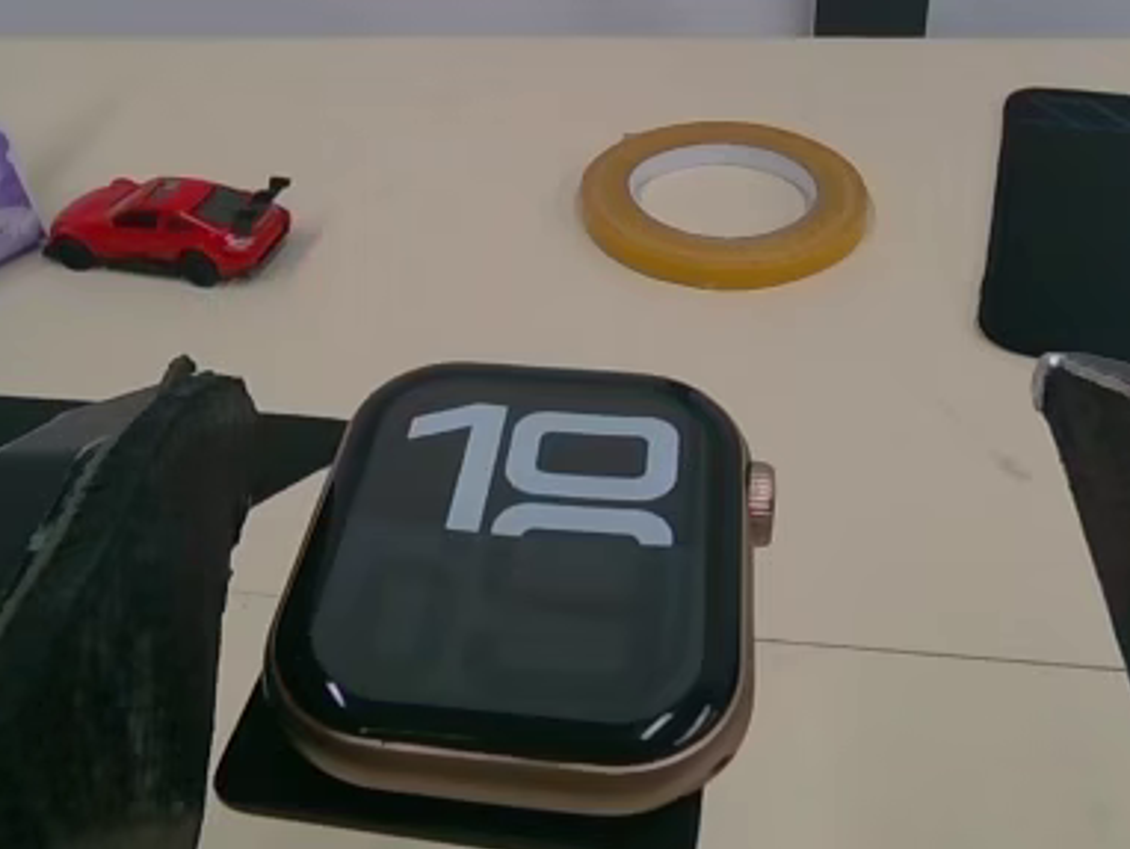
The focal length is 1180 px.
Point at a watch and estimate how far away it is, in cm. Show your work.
Pixel: (516, 622)
Opposite edges: (299, 561), (749, 609)
Span in pixels = √((749 − 299)² + (609 − 561)²) = 453 px
Real span ≈ 3.6 cm
Depth = focal length × real span ÷ span in pixels = 1180 × 3.6 ÷ 453 = 9.4 cm
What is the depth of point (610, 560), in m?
0.097
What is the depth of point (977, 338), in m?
0.397
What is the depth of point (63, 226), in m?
0.474
